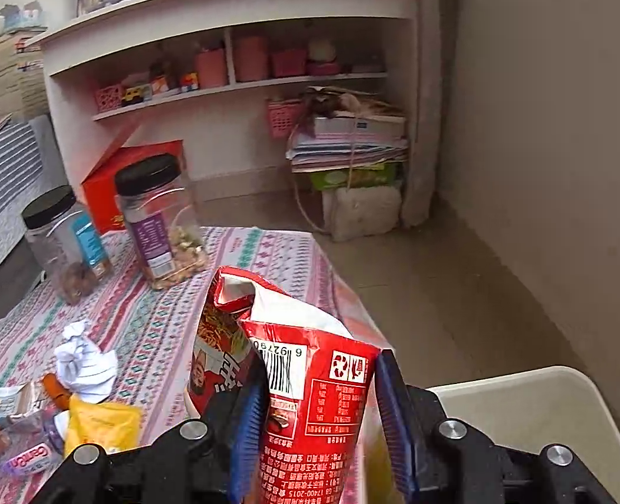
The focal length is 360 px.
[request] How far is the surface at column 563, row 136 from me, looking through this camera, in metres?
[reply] 0.516
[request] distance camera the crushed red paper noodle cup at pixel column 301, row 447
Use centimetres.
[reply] 9.5
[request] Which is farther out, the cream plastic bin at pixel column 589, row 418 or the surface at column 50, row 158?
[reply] surface at column 50, row 158
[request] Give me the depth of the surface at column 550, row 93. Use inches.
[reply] 20.6
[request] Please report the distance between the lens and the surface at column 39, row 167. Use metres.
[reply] 0.929
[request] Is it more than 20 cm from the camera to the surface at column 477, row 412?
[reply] yes
